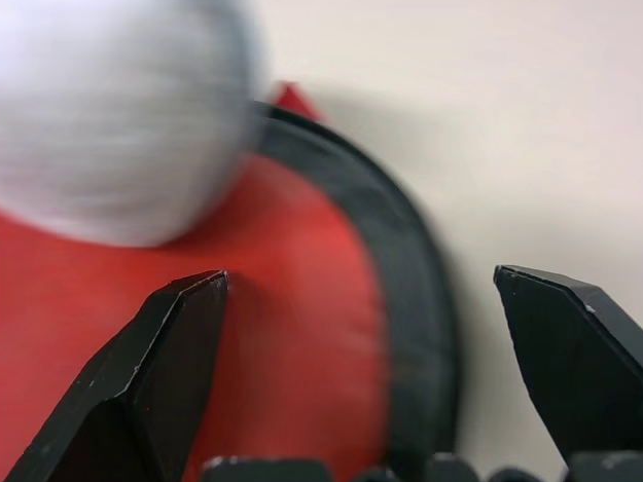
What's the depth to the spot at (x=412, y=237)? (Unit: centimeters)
I'd estimate 11.6 cm.
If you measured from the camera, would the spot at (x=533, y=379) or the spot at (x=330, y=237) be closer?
That's the spot at (x=533, y=379).
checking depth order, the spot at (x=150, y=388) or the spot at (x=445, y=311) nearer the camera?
Should be the spot at (x=150, y=388).
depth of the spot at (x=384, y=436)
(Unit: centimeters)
The camera is 8.7 cm from the spot at (x=384, y=436).
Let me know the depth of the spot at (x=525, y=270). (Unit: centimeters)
Its depth is about 9.1 cm.
